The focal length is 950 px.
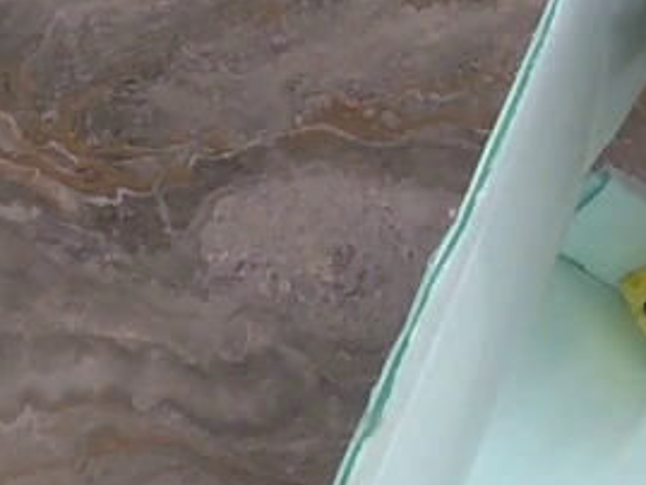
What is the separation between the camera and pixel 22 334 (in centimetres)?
24.1

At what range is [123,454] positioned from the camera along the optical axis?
23.7 cm

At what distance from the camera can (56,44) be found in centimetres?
27.4

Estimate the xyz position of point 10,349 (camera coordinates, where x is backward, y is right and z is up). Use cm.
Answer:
(-23.9, -8.1, -2.8)

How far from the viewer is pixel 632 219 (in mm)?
246

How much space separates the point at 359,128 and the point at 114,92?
73 millimetres

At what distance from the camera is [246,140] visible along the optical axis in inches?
10.99

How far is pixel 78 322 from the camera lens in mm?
246

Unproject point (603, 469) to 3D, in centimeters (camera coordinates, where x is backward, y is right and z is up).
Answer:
(-25.6, 7.7, -6.2)

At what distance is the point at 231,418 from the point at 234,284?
38 mm

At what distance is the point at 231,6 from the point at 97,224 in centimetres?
8.3

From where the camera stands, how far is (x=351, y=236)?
277 mm

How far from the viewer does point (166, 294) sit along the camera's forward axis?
0.839 ft

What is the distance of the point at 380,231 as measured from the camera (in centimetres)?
28.0

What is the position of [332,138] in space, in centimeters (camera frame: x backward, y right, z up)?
(-28.7, 0.3, 3.0)

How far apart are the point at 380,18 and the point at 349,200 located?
64 mm
